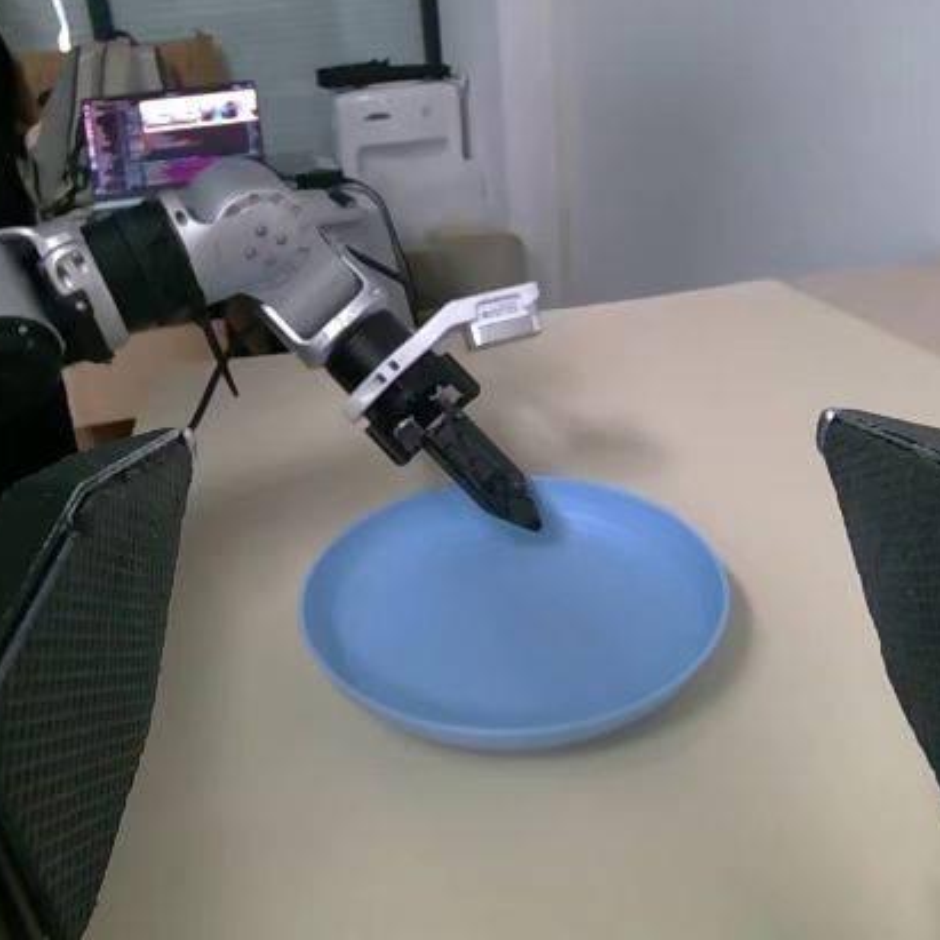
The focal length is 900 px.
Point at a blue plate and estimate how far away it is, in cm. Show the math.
Location: (483, 632)
Opposite edges: (305, 631), (727, 601)
Apparent size = sqrt((727 - 305)^2 + (631 - 601)^2) = 423 px
Real size: about 17.8 cm
Depth = focal length * real size / apparent size = 900 * 17.8 / 423 = 37.9 cm
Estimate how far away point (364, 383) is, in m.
0.46
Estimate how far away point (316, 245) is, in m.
0.47
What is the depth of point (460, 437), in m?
0.46
